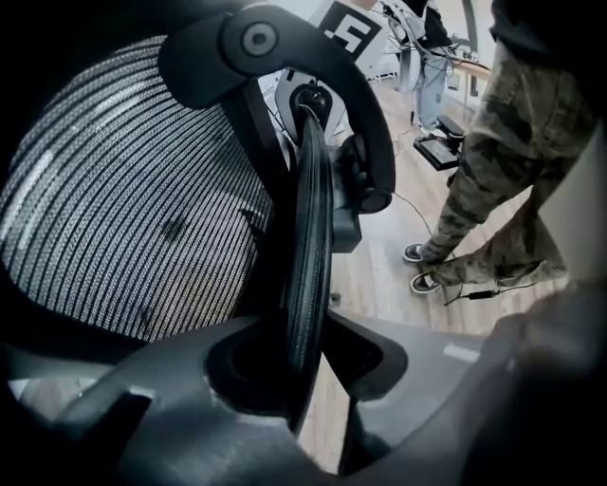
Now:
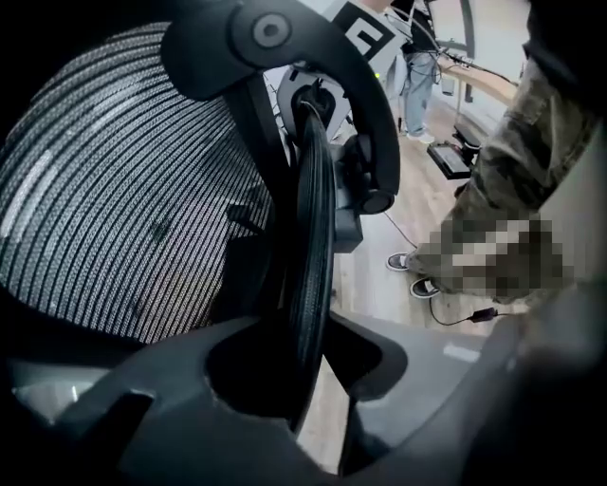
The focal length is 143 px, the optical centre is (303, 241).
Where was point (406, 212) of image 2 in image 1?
[432, 204]
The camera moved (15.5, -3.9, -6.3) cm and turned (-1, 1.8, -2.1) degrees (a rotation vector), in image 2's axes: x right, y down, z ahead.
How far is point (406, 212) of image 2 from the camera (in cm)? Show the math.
In image 1: (432, 204)
Lens distortion: too large to triangulate
Estimated depth ≈ 87.8 cm
